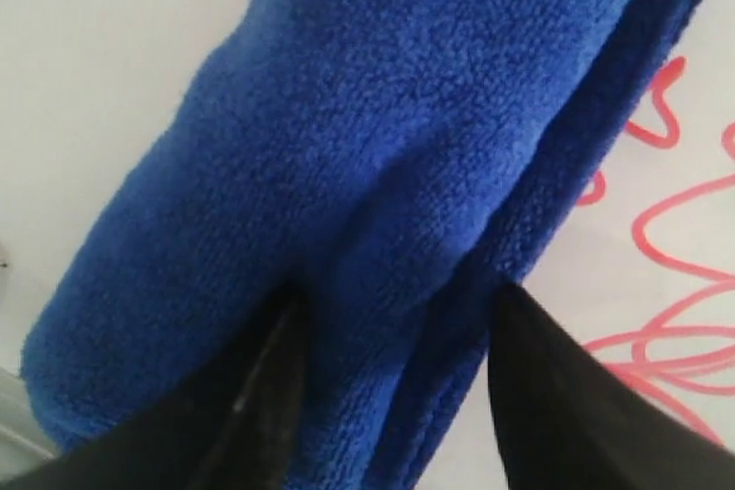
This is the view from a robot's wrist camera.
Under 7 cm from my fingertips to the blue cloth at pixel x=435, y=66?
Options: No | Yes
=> Yes
